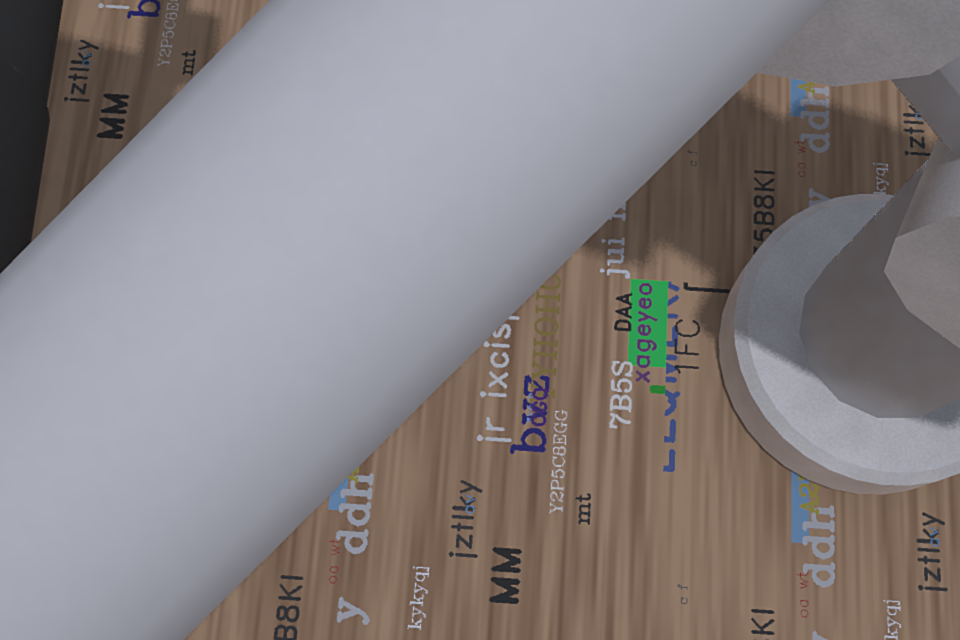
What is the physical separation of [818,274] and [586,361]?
9.2cm

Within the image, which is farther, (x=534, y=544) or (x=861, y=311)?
(x=534, y=544)

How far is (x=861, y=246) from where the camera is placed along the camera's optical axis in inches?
13.62

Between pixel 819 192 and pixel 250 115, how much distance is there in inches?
13.49

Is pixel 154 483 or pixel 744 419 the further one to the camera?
pixel 744 419

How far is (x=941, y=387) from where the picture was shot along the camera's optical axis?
0.35 meters

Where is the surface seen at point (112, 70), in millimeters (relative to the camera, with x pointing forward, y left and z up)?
(472, 154, 104)

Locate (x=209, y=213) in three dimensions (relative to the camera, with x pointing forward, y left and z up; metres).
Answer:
(0.159, 0.038, 0.015)

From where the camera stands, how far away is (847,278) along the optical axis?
0.35 meters

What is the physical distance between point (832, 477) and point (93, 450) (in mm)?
308

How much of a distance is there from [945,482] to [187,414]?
13.66 inches

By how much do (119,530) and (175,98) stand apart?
0.07 meters

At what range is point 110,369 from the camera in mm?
159

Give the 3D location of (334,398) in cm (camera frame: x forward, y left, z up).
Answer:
(16.7, 2.2, -1.2)

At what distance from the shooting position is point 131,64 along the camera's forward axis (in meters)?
0.47

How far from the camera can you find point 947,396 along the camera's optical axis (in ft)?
1.18

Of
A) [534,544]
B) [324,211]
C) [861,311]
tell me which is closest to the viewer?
[324,211]

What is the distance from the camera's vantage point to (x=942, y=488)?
0.43m

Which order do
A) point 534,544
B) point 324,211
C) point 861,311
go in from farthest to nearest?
point 534,544 → point 861,311 → point 324,211

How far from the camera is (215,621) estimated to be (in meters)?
0.41

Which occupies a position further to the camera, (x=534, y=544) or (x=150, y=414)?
(x=534, y=544)

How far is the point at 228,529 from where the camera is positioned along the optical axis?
6.70 inches

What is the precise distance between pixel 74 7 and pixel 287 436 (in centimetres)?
37.6
